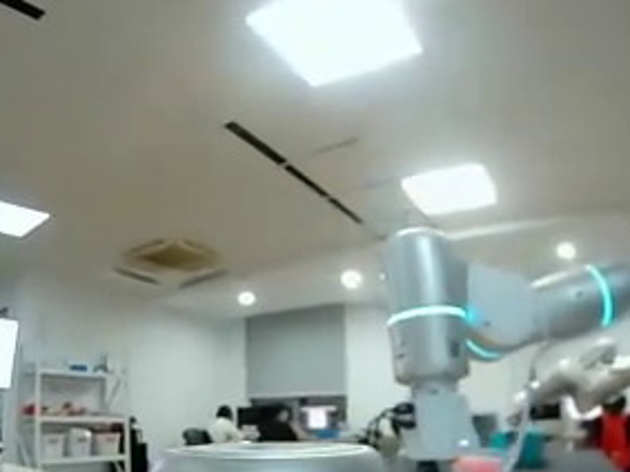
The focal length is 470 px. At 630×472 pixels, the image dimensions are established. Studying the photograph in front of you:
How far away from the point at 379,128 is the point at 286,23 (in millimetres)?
1076

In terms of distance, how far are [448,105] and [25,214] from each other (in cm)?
320.3

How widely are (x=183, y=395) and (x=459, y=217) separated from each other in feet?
12.925

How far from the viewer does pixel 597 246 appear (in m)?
4.136

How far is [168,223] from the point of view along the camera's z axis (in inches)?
154.40

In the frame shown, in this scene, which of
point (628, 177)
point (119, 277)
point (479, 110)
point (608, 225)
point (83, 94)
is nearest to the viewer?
point (83, 94)

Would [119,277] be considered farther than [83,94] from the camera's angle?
Yes

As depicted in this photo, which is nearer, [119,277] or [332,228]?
[332,228]

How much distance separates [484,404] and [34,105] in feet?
16.613

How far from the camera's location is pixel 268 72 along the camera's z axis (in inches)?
93.27

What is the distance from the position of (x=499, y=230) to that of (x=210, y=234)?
8.450 feet

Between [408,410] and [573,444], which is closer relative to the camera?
[408,410]

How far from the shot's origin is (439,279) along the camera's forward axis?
0.562m

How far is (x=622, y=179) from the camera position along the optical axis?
311.5 centimetres

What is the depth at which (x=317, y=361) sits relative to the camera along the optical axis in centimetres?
571.1

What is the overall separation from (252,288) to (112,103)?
3.328 meters

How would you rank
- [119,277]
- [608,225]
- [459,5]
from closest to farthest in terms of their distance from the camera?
[459,5]
[608,225]
[119,277]

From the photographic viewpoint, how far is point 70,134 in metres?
2.608

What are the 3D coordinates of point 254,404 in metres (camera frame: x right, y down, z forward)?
(-0.779, 2.168, 5.802)

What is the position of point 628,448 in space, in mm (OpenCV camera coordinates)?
(2869, 1640, 3222)

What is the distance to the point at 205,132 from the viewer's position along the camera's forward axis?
2.799 m

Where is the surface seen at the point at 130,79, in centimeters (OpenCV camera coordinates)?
(-92.5, -88.0, 227.2)

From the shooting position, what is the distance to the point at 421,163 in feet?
10.524
